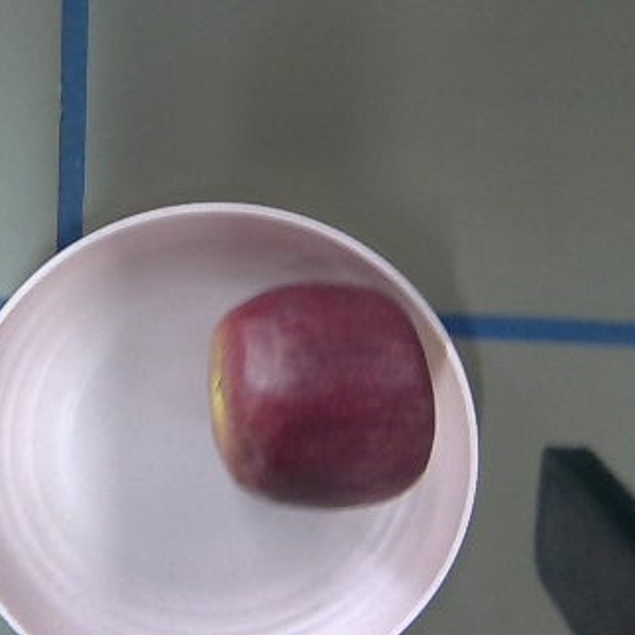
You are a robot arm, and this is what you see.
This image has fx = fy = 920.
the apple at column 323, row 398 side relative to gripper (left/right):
right
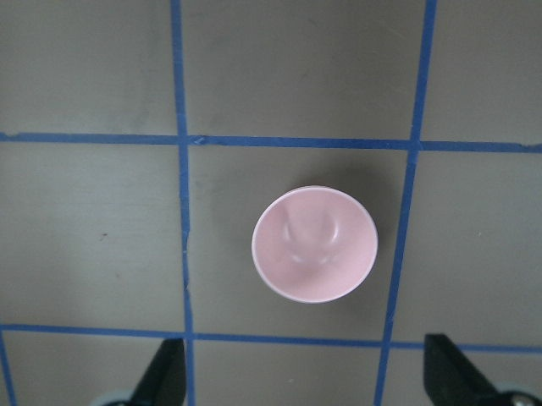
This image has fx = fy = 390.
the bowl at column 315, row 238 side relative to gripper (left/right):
right
